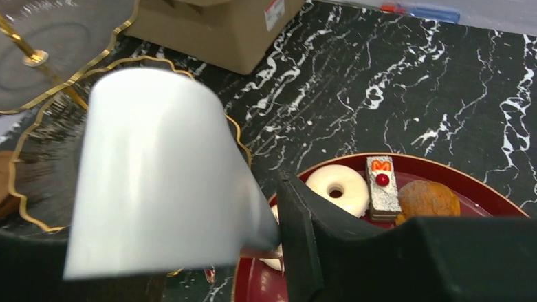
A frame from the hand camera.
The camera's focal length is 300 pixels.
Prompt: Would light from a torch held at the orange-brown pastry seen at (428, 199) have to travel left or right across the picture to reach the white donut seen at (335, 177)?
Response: left

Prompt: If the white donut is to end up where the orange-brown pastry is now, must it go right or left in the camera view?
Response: right

